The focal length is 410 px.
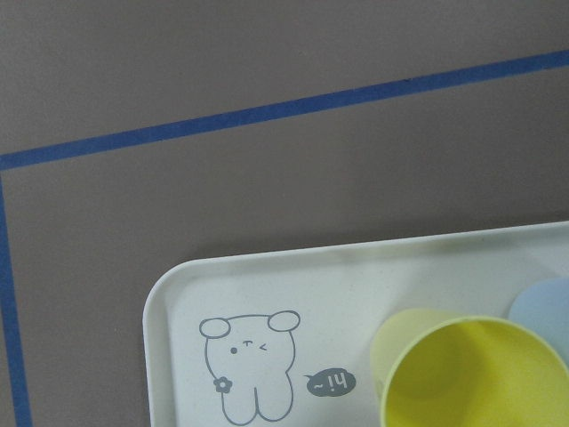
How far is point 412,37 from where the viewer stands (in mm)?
257

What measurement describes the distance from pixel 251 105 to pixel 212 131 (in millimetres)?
29

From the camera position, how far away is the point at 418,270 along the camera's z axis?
24.6cm

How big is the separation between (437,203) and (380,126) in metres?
0.058

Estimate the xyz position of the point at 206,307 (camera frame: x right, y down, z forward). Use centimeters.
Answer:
(-4.7, 5.5, 24.8)

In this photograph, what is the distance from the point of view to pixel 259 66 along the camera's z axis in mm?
259

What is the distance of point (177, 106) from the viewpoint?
0.850 feet

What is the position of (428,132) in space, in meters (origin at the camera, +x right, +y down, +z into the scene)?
(0.087, -0.051, 0.253)

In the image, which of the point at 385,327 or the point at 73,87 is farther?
the point at 73,87

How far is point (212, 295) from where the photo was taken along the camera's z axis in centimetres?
24.8

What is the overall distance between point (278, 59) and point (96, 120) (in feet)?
0.397

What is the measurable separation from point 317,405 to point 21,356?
182mm

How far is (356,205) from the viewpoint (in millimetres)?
251

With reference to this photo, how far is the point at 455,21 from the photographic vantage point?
25.7cm

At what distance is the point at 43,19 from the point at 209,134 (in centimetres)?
13.4

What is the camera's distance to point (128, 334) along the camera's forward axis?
25.0cm

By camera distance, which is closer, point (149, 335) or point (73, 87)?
point (149, 335)

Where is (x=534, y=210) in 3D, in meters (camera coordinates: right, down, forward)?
(0.149, -0.003, 0.247)

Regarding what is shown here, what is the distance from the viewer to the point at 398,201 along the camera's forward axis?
0.250 metres
